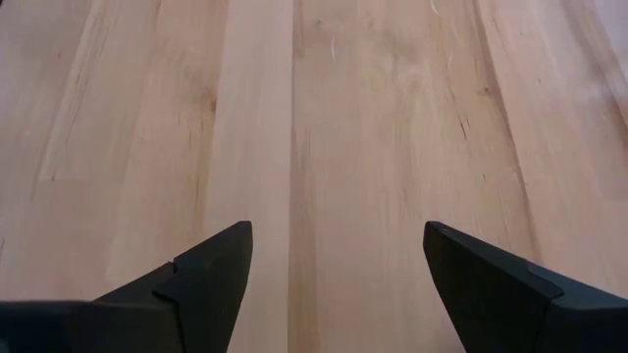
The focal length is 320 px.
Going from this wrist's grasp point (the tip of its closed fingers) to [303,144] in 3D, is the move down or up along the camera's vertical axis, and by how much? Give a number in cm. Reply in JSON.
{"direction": "up", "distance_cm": 3.8}

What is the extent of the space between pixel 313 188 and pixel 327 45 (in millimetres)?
102

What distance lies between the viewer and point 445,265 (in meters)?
0.092

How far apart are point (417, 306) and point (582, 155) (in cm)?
14.4

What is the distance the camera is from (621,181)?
0.191 meters

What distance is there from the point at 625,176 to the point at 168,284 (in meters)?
0.256

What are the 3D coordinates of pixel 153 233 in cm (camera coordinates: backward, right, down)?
(-16.6, -8.2, 2.9)

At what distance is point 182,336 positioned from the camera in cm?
6.1

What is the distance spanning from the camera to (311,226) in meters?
0.172

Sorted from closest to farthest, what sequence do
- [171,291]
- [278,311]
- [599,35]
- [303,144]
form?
1. [171,291]
2. [278,311]
3. [303,144]
4. [599,35]

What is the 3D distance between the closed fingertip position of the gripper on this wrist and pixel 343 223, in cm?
6.5

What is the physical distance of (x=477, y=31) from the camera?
22.7 cm

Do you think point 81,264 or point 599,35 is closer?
point 81,264

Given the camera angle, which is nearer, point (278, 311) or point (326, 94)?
point (278, 311)

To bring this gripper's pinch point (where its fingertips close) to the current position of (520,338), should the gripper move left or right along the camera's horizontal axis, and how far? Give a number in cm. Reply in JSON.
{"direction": "right", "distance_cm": 3.2}

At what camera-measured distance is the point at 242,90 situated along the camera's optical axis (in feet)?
0.652

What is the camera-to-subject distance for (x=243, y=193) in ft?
0.577

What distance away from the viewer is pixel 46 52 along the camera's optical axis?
0.658 ft

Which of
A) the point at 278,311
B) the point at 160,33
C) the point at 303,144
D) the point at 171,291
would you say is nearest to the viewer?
the point at 171,291

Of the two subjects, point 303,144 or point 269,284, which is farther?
point 303,144

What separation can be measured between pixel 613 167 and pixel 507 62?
0.302ft

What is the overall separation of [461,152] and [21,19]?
0.295 metres

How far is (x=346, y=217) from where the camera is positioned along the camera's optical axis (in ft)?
0.573

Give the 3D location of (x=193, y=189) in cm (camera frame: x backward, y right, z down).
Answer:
(-17.5, -6.4, 0.6)

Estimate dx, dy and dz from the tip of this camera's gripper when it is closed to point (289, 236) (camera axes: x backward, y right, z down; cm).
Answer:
(-6.0, -2.2, 1.3)

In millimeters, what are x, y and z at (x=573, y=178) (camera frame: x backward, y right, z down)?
(-190, 158, 0)

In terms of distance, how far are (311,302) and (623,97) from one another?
0.809 ft
